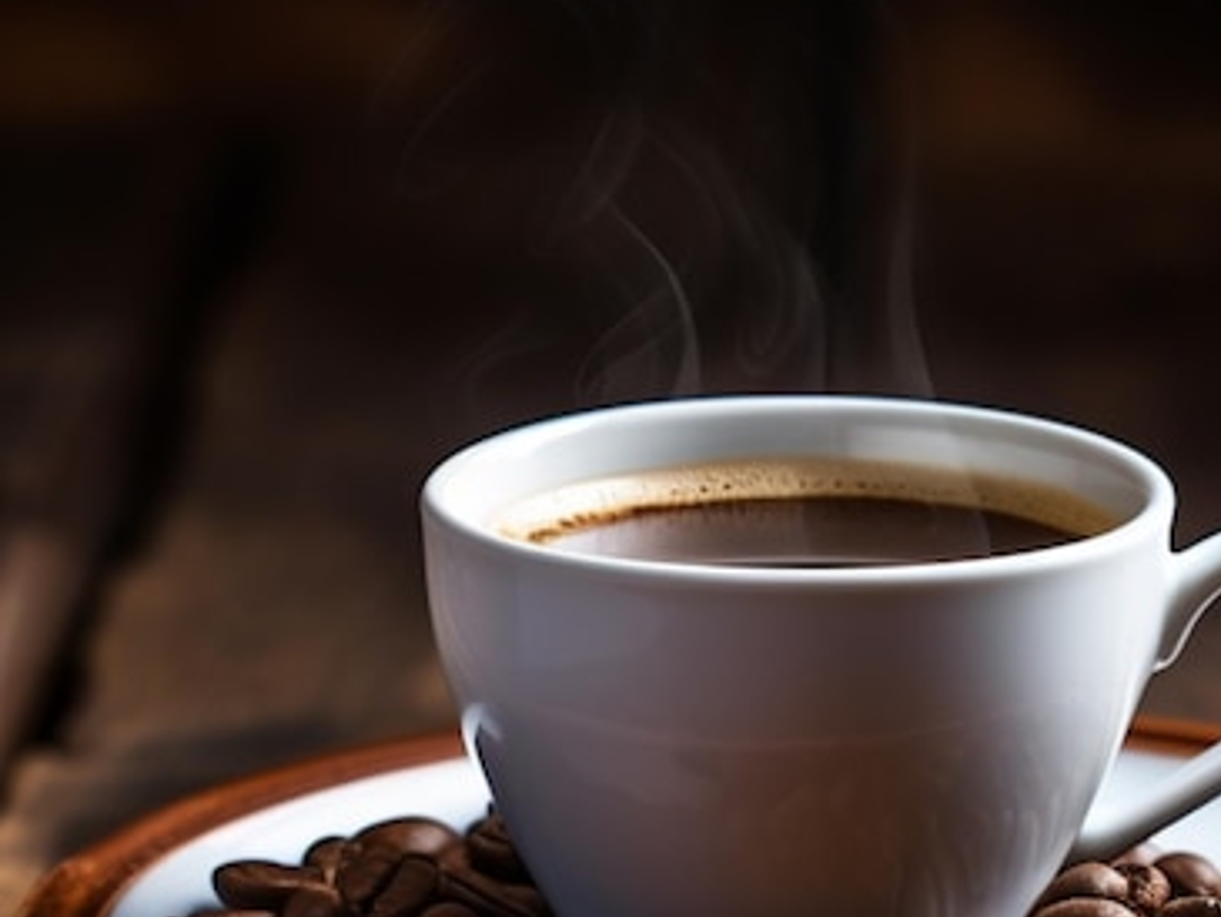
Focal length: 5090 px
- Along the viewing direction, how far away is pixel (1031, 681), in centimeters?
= 51.6
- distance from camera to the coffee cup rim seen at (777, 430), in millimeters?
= 563
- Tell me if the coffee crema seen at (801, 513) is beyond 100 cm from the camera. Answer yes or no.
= No.
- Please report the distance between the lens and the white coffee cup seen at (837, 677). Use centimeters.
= 50.7
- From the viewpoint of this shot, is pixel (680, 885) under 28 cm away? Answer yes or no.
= No.
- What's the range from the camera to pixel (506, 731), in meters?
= 0.524
